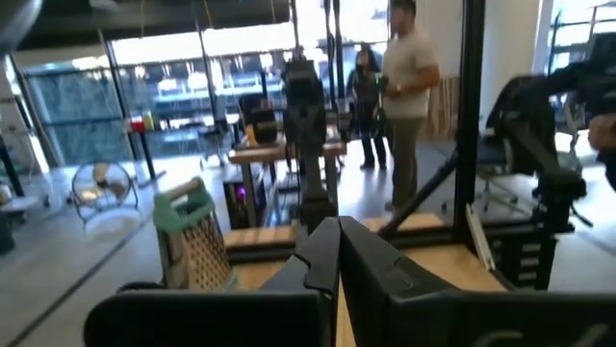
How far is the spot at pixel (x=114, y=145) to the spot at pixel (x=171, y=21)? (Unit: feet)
Close to 5.9 feet.
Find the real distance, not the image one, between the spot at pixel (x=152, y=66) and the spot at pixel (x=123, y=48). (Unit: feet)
Approximately 1.5 feet.
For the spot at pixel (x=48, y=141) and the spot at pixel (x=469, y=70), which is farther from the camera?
The farther one is the spot at pixel (x=48, y=141).
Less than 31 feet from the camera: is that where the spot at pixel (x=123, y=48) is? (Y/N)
Y
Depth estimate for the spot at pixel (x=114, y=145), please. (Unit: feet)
Approximately 13.8 feet.
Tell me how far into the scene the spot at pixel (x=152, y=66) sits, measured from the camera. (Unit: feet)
Roughly 13.0 feet.
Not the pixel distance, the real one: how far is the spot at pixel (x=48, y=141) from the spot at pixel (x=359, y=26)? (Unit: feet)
Around 14.6 feet.
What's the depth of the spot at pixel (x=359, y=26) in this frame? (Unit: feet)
That's 13.2 feet.
